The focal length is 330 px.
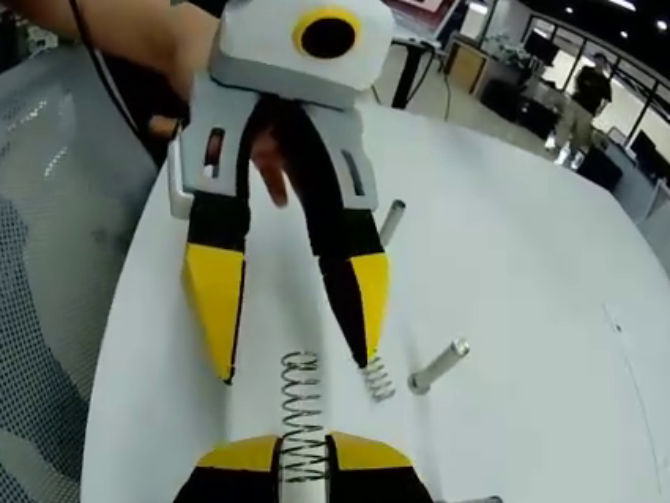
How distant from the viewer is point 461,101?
3.819 metres

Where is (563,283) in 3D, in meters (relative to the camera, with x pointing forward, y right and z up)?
(0.364, 0.303, -0.030)

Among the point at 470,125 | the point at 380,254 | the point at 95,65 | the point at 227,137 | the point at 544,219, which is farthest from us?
the point at 470,125

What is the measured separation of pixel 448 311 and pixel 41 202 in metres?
0.339

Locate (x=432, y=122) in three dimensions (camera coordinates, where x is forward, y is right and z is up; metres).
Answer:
(0.624, 0.202, 0.264)

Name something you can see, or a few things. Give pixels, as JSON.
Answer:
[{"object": "spring", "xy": [301, 399]}]

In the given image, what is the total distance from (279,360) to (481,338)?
173 millimetres

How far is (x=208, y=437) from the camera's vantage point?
0.158 meters

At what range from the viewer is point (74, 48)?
0.183 m

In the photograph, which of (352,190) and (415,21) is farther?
(415,21)

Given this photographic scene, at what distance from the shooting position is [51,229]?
0.593ft

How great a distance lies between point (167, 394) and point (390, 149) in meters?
0.423

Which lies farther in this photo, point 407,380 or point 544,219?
point 544,219

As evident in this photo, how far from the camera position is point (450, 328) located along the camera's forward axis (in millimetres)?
260

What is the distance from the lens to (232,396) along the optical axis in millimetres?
180

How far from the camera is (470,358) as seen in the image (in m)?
0.244

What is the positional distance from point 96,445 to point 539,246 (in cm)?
51.8

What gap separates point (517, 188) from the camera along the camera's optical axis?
1.711 feet
